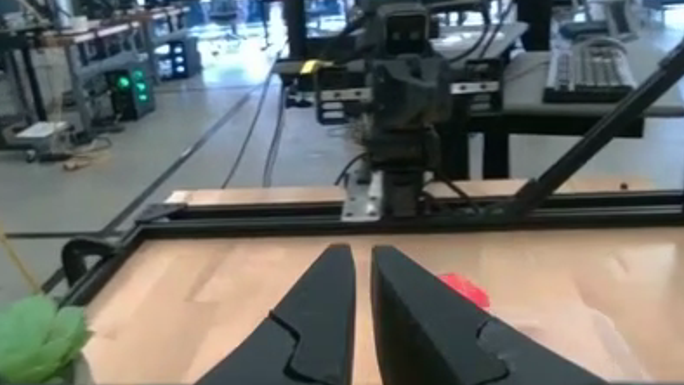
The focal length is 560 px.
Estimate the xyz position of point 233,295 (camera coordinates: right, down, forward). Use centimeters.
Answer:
(-12.2, 11.5, 62.5)

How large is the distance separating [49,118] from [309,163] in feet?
8.002

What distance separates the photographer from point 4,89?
445.7 centimetres

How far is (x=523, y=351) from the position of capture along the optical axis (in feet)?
0.221

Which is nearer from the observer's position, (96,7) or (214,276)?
(214,276)

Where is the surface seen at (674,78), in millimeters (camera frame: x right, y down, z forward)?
(378, -130, 654)

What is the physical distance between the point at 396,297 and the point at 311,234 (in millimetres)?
668

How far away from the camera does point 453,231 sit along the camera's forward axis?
735mm

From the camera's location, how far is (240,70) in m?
5.448

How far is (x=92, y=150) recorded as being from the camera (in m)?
4.171

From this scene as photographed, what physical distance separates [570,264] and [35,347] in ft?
1.785

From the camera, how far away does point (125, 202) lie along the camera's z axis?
3.190 meters

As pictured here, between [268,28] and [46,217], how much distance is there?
9.457 ft

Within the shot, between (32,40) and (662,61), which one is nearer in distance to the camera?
(662,61)

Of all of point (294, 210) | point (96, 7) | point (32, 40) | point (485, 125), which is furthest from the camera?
point (96, 7)

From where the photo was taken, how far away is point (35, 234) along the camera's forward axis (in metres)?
2.862

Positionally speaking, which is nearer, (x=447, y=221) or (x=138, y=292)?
(x=138, y=292)

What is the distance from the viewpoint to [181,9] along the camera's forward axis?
5121mm

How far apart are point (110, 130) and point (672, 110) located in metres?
4.537

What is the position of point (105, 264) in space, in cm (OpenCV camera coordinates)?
(-29.1, 8.8, 67.7)

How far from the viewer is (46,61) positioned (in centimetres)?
428.7

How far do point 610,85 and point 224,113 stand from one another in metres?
4.166

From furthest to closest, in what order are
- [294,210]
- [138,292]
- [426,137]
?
[294,210], [426,137], [138,292]
